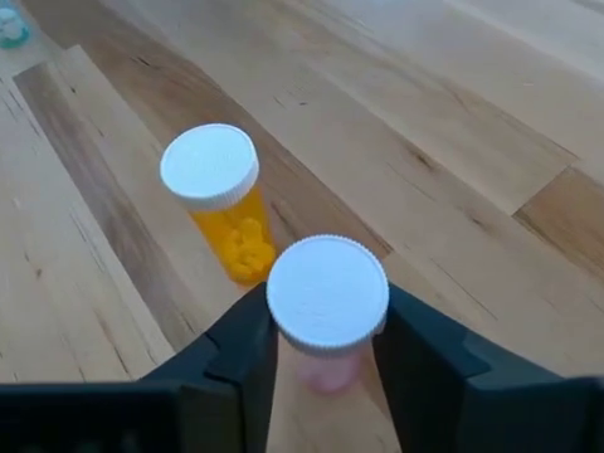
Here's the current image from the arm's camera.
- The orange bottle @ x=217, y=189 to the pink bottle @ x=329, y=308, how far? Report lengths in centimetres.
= 4.3
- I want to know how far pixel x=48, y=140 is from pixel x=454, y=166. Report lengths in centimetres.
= 20.0
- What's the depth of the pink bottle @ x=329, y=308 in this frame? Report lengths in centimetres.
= 8.2
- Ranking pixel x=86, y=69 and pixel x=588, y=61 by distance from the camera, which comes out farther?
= pixel x=86, y=69
